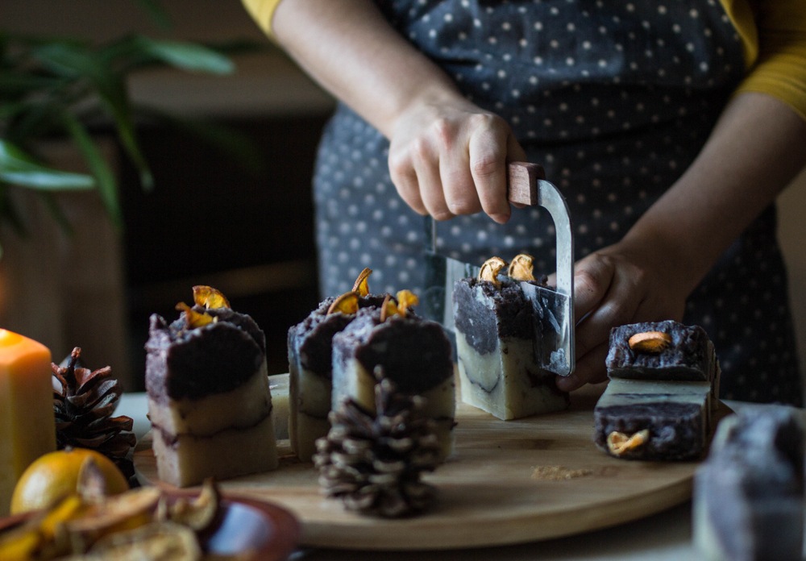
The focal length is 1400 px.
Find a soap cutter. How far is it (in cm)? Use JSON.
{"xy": [539, 297], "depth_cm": 82.6}
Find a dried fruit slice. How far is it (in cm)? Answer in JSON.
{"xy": [113, 516], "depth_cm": 59.6}
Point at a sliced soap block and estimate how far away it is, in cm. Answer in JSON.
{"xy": [209, 397], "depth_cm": 72.3}
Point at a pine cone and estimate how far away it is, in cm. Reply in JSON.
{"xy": [380, 455], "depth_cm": 65.1}
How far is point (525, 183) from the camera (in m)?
0.815
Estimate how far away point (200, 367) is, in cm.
71.5
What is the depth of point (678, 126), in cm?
104.7
